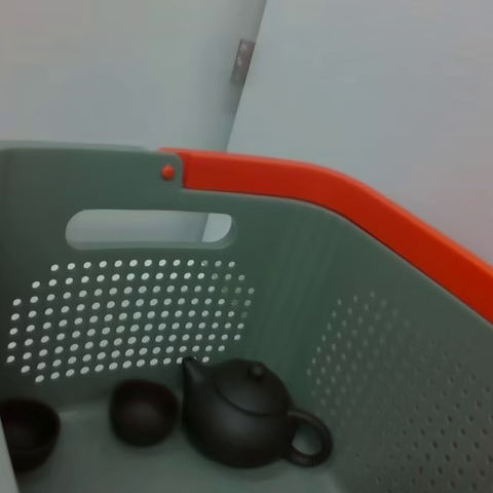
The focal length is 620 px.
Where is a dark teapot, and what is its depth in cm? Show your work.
Position in the image: (241, 420)
Opposite edges: (183, 412), (307, 412)
Size in pixels = 307 - 183 = 124 px
True size: about 8.3 cm
Depth = focal length * true size / size in pixels = 620 * 8.3 / 124 = 41.5 cm
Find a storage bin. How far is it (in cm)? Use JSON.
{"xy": [394, 336], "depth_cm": 37.7}
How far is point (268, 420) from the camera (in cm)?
40.1
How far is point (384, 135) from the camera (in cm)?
44.8
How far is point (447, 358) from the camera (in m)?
0.347
